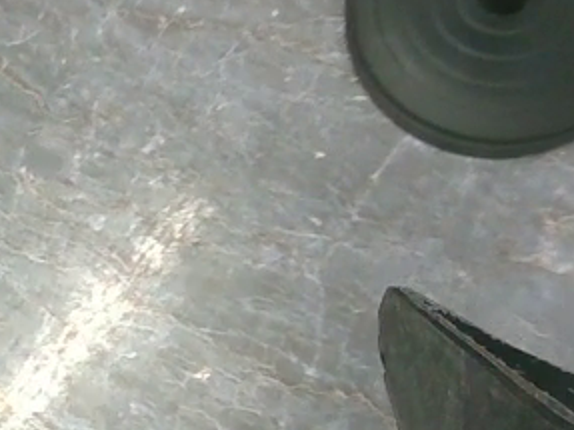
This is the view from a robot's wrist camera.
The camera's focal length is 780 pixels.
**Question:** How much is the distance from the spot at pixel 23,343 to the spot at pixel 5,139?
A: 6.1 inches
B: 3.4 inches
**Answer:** B

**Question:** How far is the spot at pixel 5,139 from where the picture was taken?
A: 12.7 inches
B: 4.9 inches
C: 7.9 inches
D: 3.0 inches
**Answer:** A

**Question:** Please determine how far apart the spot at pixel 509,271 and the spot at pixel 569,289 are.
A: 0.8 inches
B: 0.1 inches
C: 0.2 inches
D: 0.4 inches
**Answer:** A

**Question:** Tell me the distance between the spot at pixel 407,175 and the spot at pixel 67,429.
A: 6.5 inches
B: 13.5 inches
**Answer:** A

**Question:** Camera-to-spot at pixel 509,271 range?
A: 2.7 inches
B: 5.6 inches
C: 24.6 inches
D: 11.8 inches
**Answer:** D

